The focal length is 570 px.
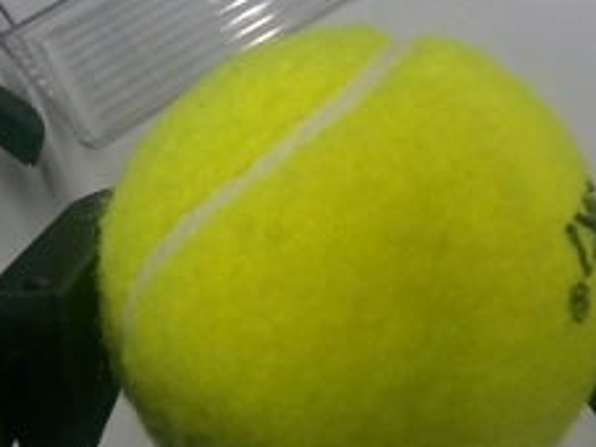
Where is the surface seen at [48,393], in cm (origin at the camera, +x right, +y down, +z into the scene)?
(-3.3, 2.2, 7.4)

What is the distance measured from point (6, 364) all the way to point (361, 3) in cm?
25.7

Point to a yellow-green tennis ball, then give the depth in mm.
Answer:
(355, 280), 58 mm

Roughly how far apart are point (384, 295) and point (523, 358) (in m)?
0.019

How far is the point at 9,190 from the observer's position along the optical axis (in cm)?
26.8

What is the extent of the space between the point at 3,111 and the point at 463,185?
0.205m

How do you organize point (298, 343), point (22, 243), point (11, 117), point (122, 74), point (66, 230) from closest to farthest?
1. point (298, 343)
2. point (66, 230)
3. point (11, 117)
4. point (22, 243)
5. point (122, 74)

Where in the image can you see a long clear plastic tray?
(171, 9)

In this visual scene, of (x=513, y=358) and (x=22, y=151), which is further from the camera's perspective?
(x=22, y=151)

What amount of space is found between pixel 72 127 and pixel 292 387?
250 millimetres

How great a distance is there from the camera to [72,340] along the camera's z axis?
0.074 meters

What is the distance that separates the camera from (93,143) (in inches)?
10.65

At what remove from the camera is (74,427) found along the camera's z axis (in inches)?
3.01

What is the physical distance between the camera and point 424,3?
27.7 centimetres

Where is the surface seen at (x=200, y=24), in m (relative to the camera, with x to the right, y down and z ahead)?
(-0.050, -0.102, 0.296)

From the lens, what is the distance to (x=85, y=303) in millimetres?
78

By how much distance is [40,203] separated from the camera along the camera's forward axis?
0.260 m

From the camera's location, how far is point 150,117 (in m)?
0.274

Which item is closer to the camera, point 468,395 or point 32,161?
point 468,395
